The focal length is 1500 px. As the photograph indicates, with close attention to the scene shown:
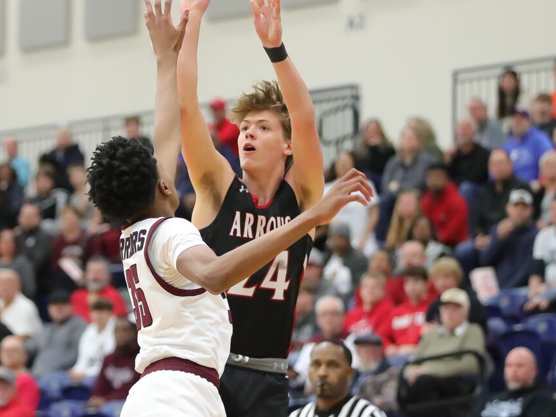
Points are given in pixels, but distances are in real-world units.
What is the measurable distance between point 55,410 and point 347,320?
9.16 ft

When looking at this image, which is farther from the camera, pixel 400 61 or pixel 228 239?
pixel 400 61

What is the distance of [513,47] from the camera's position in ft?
62.3

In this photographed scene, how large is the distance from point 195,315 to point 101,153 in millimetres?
656

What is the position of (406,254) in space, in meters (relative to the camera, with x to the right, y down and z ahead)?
(1.14, 0.41, 13.47)

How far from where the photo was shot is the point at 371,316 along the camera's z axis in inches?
512

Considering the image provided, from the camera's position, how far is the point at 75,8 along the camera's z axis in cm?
2264

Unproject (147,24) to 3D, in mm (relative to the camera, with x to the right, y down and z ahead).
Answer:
(-535, -754, 6155)

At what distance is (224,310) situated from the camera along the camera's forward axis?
210 inches

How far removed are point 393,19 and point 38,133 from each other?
19.1ft

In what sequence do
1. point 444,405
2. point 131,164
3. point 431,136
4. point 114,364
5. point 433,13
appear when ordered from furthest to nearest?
1. point 433,13
2. point 431,136
3. point 114,364
4. point 444,405
5. point 131,164

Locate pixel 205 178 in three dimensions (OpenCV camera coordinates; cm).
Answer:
(-29, -12, 601)

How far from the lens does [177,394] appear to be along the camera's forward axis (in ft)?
16.7

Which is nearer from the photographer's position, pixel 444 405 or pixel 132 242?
pixel 132 242

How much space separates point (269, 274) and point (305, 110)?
2.20 ft

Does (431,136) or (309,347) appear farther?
(431,136)

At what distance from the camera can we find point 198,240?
5059 millimetres

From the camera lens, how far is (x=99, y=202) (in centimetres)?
527

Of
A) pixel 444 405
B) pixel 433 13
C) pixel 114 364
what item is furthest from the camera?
pixel 433 13

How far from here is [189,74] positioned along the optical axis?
19.6 feet

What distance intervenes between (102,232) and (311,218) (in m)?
11.6

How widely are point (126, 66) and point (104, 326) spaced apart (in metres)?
8.38

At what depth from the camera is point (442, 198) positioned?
15.1 meters
